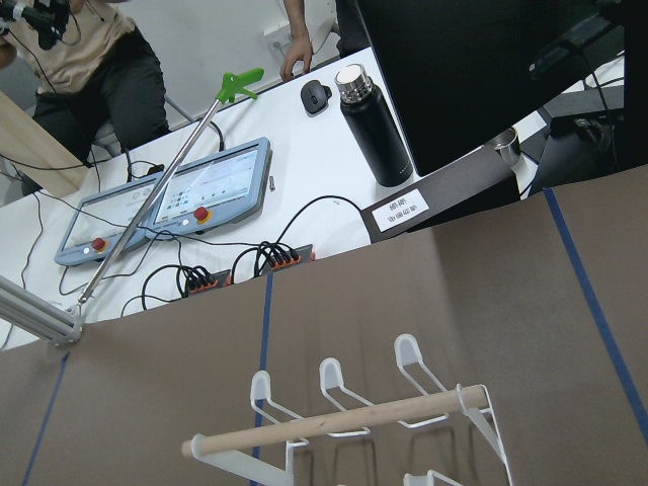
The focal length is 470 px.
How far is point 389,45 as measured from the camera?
1.591ft

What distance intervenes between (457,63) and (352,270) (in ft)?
0.951

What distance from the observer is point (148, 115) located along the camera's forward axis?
1.435m

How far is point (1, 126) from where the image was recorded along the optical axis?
1.234 m

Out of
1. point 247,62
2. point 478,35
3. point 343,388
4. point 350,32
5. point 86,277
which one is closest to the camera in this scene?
point 343,388

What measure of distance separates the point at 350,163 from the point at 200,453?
663 millimetres

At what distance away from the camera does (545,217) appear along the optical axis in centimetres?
56.1

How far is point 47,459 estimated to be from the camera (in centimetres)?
68.7

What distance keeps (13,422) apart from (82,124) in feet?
3.773

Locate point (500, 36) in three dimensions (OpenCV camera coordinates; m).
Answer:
(0.198, -0.231, 0.527)

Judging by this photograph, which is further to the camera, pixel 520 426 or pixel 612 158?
pixel 612 158

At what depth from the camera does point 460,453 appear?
0.456 meters

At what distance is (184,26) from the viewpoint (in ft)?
7.635

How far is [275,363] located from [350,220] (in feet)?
1.079

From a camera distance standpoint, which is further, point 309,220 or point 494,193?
point 309,220

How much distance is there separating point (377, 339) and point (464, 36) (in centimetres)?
35.8

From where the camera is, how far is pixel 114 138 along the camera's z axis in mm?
1601

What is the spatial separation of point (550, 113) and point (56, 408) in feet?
2.906

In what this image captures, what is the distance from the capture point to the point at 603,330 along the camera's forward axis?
1.526 ft

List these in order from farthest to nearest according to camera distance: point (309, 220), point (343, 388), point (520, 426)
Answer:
1. point (309, 220)
2. point (520, 426)
3. point (343, 388)

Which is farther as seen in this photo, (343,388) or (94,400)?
(94,400)

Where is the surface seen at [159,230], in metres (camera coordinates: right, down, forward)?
(-0.368, -0.025, 1.039)

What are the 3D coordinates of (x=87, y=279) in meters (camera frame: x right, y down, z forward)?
(-0.562, 0.091, 1.106)
